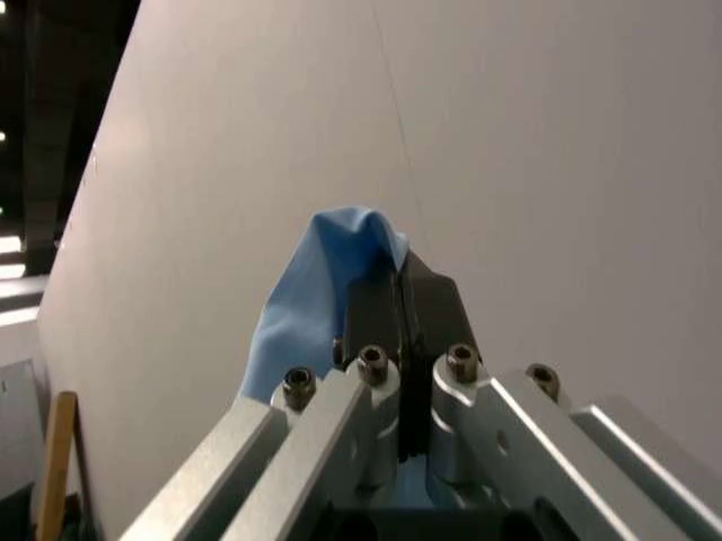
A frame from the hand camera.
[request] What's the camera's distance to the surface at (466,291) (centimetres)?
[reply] 56.5
